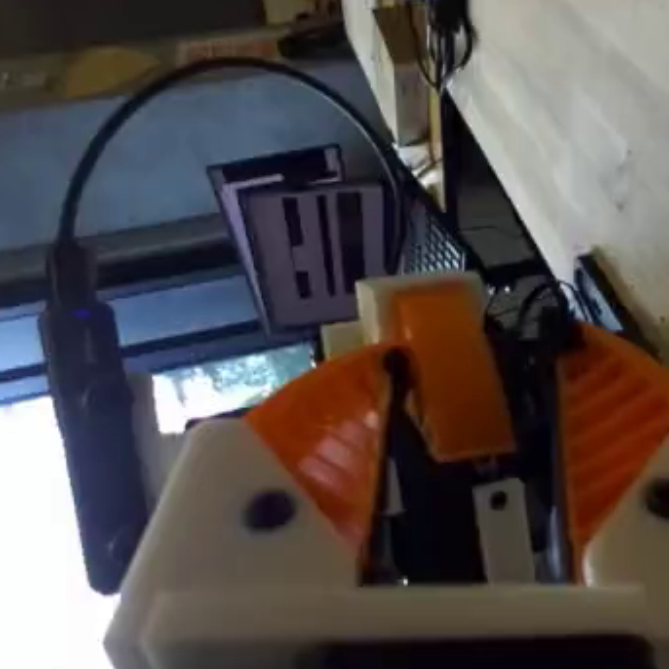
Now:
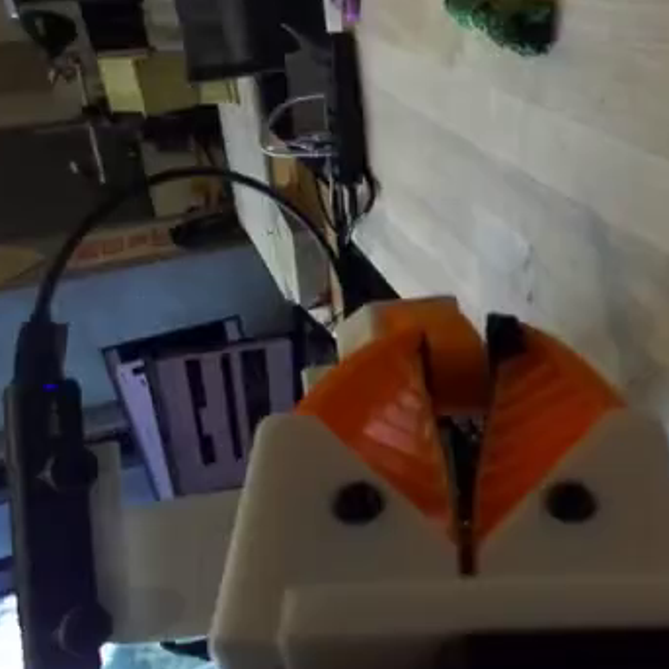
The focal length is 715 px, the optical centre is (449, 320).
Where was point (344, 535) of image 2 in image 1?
on the gripper
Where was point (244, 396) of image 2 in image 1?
[339, 238]
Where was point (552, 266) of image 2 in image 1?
[649, 179]
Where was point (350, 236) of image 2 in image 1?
[445, 85]
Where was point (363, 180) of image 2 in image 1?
[461, 28]
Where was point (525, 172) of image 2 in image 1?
[632, 62]
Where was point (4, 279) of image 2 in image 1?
[121, 83]
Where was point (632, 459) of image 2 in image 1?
on the gripper
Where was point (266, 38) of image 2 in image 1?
out of view
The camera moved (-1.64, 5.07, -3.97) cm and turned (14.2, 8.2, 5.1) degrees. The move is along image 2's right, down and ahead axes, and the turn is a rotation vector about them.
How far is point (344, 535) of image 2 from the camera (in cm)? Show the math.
In image 1: it moves with the camera, so can't triangulate
Depth ≈ 13.8 cm
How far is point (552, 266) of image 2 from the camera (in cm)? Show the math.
In image 1: (649, 179)
Lens distortion: small
With the camera's turn undone = (649, 179) rotated by (-14.2, -8.2, -5.1) degrees = (534, 348)
Shift in y = 348 - 266 = 82 px
Pixels from centre = 348 - 320 = 28 px
Depth = (focal length × move down - pixels from centre × move ahead) / shift = (715 × 5.07 - 28 × (-3.97)) / 82 = (3625.05 - (-111.16)) / 82 = 3736.21 / 82 = 45.6 cm
